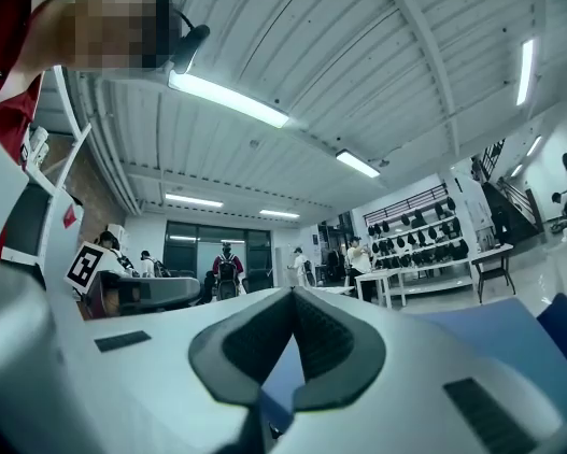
When you look at this photo, can you tell me which of the two, the surface at <265, 197> or the surface at <179, 132>, is positioned farther away from the camera that took it?
A) the surface at <179, 132>
B) the surface at <265, 197>
Answer:
B) the surface at <265, 197>
How far from the camera would you say the surface at <407, 249> is?
A) 2.99 m
B) 1.69 m
C) 5.30 m
D) 0.96 m
Answer:
A) 2.99 m
Tell which is farther away: the surface at <332, 169> or the surface at <336, 123>.
A) the surface at <332, 169>
B) the surface at <336, 123>
Answer:
A) the surface at <332, 169>
